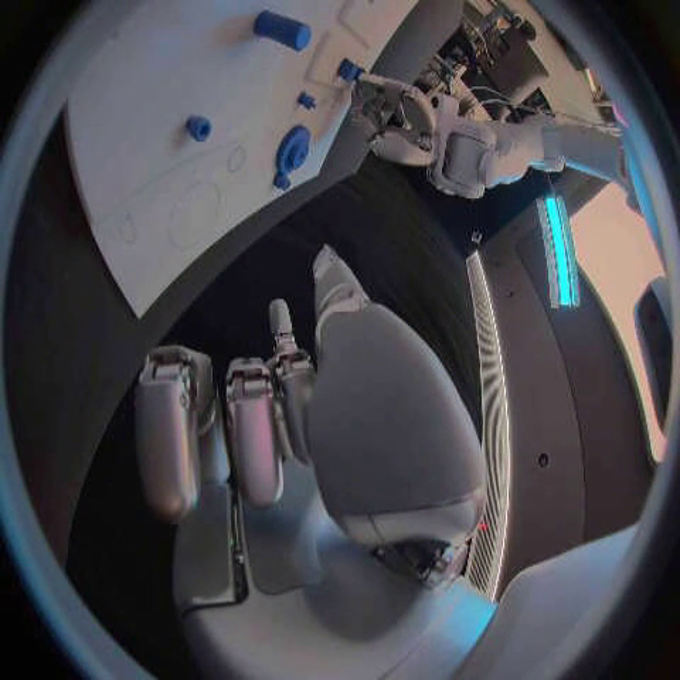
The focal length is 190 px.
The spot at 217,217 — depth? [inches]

about 7.0 in

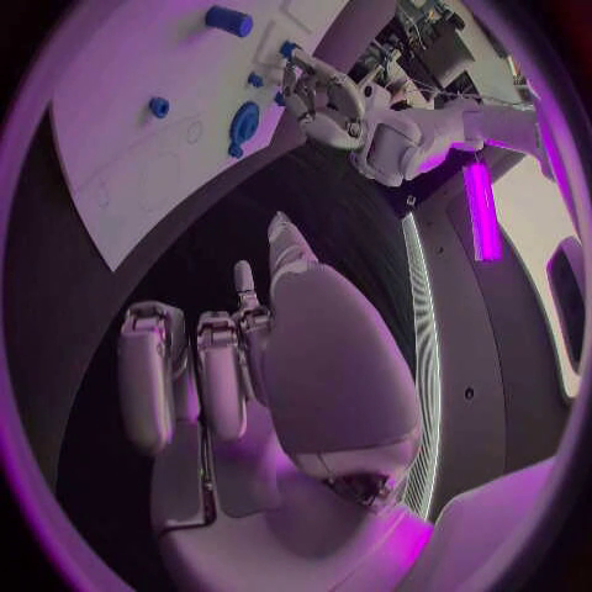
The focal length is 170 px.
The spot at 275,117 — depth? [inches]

about 11.0 in

